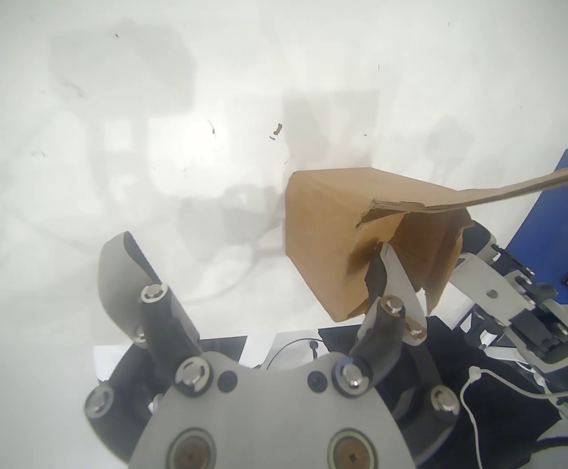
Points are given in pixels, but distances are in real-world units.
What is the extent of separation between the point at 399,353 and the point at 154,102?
0.167m

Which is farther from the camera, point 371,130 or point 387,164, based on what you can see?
point 387,164

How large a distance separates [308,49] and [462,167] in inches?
8.82

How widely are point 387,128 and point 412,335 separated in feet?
0.552

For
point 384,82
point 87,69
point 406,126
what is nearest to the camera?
point 87,69

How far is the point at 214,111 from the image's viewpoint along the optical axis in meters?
0.130

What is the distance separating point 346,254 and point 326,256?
1.9 cm

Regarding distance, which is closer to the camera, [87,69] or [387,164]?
[87,69]

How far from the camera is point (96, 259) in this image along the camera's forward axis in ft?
0.477

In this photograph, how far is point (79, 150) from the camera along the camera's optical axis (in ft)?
0.377

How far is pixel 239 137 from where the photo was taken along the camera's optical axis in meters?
0.142

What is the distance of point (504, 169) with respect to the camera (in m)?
0.267

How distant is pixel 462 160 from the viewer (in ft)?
0.748

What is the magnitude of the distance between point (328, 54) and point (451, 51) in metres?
0.124

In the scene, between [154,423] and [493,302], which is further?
[493,302]

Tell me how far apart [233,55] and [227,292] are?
17.9cm

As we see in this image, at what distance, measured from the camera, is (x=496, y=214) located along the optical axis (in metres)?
0.313

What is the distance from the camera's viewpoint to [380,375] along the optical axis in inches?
2.40

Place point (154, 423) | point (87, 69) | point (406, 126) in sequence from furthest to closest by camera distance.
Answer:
point (406, 126) > point (87, 69) > point (154, 423)

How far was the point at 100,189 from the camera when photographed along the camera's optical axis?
0.419ft

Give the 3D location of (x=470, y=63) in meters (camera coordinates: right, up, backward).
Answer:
(0.180, 0.157, -0.174)

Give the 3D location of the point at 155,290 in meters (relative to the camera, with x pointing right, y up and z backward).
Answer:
(-0.044, -0.021, -0.077)

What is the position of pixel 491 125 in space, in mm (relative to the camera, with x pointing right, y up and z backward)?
(244, 124, -219)
